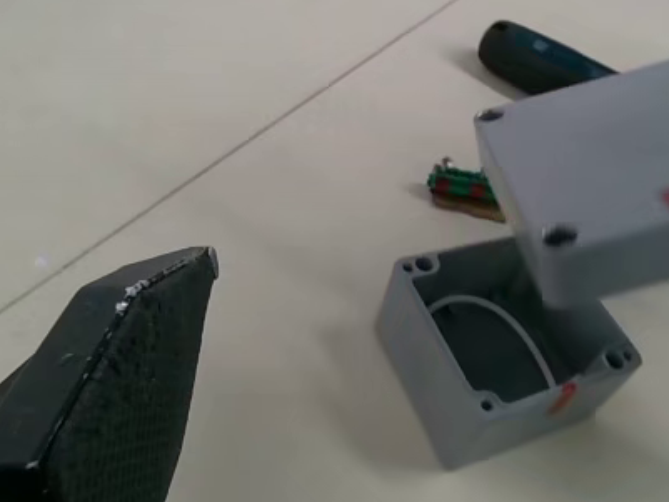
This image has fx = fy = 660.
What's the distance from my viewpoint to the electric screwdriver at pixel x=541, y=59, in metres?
~0.420 metres
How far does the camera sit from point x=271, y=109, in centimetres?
~37.9 centimetres
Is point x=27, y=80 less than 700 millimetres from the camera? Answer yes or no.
yes
